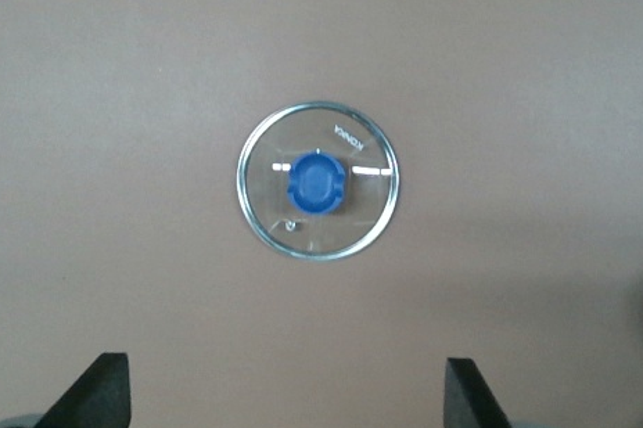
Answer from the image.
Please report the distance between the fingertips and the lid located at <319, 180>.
Approx. 36.6 cm
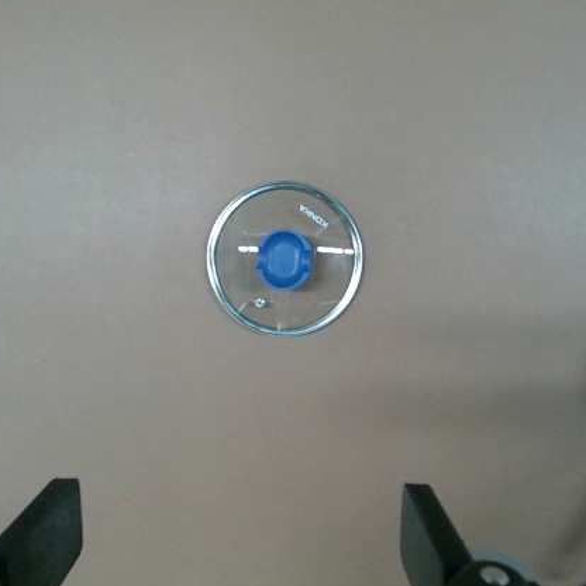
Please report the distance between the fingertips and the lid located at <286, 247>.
Approx. 41.3 cm
